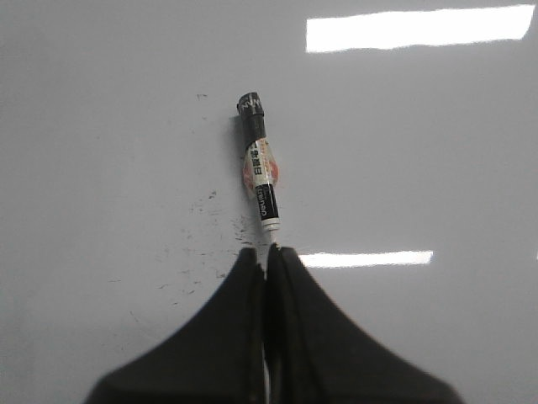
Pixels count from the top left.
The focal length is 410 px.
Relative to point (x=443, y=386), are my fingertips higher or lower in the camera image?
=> higher
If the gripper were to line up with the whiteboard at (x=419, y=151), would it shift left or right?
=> right
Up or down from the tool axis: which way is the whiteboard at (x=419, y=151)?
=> down
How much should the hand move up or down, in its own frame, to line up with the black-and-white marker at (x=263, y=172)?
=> down 0.036 m
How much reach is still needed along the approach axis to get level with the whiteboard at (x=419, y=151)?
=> around 0.254 m
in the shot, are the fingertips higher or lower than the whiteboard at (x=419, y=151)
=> lower
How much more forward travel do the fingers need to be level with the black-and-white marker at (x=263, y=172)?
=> around 0.222 m
